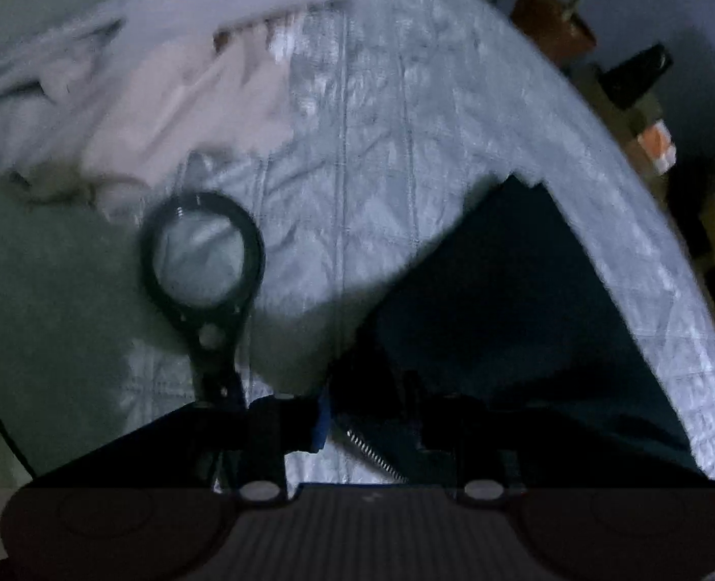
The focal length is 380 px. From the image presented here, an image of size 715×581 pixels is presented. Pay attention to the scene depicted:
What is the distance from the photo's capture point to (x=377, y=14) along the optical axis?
0.903 feet

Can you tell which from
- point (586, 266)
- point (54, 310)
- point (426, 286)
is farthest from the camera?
point (586, 266)

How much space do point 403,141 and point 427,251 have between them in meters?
0.077

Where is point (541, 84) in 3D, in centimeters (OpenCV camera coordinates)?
(20.1, -22.9, 34.3)

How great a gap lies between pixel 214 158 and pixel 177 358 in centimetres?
10.3

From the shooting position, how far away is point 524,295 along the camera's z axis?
0.227m

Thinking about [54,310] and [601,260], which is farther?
[601,260]

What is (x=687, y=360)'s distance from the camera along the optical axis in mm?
322

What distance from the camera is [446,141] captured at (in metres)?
0.251

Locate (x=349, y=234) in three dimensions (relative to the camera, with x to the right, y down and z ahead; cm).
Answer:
(-0.4, -2.9, 20.0)

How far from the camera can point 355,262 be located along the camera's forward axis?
0.643 ft

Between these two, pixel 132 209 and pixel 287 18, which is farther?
pixel 287 18

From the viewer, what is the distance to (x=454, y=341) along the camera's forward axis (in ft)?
0.651

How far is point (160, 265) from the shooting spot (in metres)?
0.159

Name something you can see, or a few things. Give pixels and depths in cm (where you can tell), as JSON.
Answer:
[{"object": "quilted silver bedspread", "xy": [405, 150], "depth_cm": 23.3}, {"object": "dark navy zip jacket", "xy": [518, 313], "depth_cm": 22.0}, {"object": "black magnifying glass", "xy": [202, 257]}]

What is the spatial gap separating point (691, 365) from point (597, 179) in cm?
25.9

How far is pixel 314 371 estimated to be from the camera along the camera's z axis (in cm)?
17.2

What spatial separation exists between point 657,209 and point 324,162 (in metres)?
0.449
